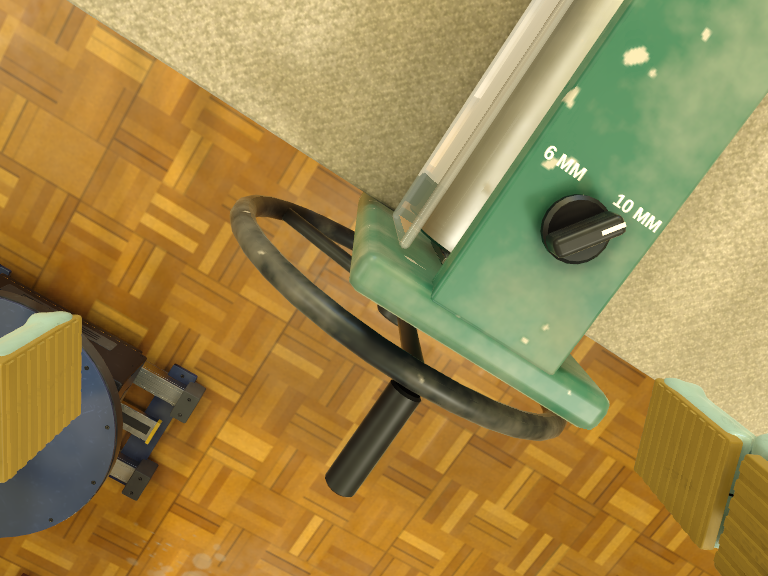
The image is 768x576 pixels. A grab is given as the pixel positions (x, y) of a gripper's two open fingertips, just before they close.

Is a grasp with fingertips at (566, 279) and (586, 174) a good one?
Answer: Yes

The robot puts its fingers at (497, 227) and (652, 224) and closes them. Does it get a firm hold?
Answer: Yes

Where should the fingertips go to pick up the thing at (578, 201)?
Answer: [[501, 221], [649, 235]]

